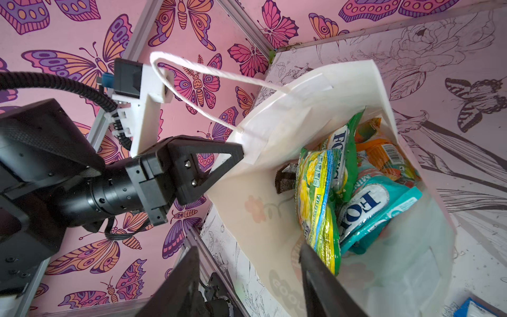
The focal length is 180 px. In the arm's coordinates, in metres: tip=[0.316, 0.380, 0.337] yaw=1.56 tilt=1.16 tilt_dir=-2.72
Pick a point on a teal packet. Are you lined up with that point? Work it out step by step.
Teal packet: pixel (378, 203)
Spot straight below the gripper: (341, 258)
Error right in the image ≈ 0.046 m
Error up in the image ≈ 0.045 m
Image right, in the arm's axes = (cos(yaw), sin(yaw)) = (cos(1.56), sin(1.56)) = (0.011, 1.000)
Image up, in the arm's axes = (-sin(yaw), cos(yaw)) = (-1.000, 0.011)
Move = error right × image right + error up × image up = 0.046 × (0.011, 1.000) + 0.045 × (-1.000, 0.011) = (-0.044, 0.046) m
New position = tip + move = (0.316, 0.380) + (-0.044, 0.046) = (0.272, 0.426) m
Distance to move = √((-0.044)² + 0.046²) = 0.064 m
Lined up (within 0.02 m)? 0.064 ≥ 0.02, so no
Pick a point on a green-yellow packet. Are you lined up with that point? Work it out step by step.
Green-yellow packet: pixel (315, 197)
Spot straight below the gripper: (341, 258)
Error right in the image ≈ -0.011 m
Error up in the image ≈ 0.059 m
Image right, in the arm's axes = (cos(yaw), sin(yaw)) = (cos(1.56), sin(1.56)) = (0.011, 1.000)
Image up, in the arm's axes = (-sin(yaw), cos(yaw)) = (-1.000, 0.011)
Move = error right × image right + error up × image up = -0.011 × (0.011, 1.000) + 0.059 × (-1.000, 0.011) = (-0.059, -0.010) m
New position = tip + move = (0.316, 0.380) + (-0.059, -0.010) = (0.257, 0.370) m
Distance to move = √((-0.059)² + (-0.010)²) = 0.060 m
Lined up (within 0.02 m)? 0.060 ≥ 0.02, so no
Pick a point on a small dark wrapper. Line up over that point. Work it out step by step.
Small dark wrapper: pixel (286, 176)
Spot straight below the gripper: (341, 258)
Error right in the image ≈ -0.085 m
Error up in the image ≈ 0.127 m
Image right, in the arm's axes = (cos(yaw), sin(yaw)) = (cos(1.56), sin(1.56)) = (0.011, 1.000)
Image up, in the arm's axes = (-sin(yaw), cos(yaw)) = (-1.000, 0.011)
Move = error right × image right + error up × image up = -0.085 × (0.011, 1.000) + 0.127 × (-1.000, 0.011) = (-0.128, -0.084) m
New position = tip + move = (0.316, 0.380) + (-0.128, -0.084) = (0.188, 0.296) m
Distance to move = √((-0.128)² + (-0.084)²) = 0.153 m
Already lined up (within 0.02 m)? 0.153 ≥ 0.02, so no
